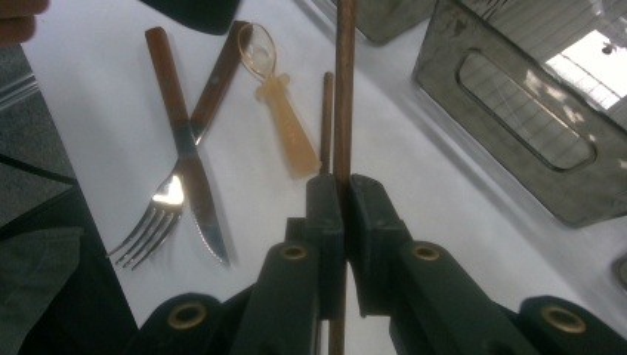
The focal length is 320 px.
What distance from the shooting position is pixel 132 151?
0.755ft

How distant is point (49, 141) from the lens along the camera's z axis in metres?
0.990

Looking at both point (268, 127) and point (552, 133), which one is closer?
point (552, 133)

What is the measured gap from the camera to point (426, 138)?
0.735ft

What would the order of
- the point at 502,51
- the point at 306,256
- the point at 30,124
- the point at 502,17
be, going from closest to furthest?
the point at 306,256
the point at 502,51
the point at 502,17
the point at 30,124

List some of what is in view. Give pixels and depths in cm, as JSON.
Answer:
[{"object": "small translucent spoon", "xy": [278, 104], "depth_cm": 22.8}, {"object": "knife", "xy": [187, 148], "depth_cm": 22.3}]

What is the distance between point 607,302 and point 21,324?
0.395m

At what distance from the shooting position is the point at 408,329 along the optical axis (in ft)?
0.201

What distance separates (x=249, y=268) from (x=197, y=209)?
0.051m

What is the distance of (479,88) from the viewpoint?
190 millimetres

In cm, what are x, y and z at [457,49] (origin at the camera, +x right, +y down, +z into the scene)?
(8.3, -7.4, 18.5)

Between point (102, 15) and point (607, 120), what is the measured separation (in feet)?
1.183

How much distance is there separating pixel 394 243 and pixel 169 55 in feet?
0.829

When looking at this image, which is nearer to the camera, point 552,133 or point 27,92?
point 552,133

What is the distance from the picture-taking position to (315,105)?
237mm

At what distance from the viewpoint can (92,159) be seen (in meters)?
0.229

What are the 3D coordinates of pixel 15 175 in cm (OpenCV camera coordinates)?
(-88.7, -0.7, 95.2)

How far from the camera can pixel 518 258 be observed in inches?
7.56
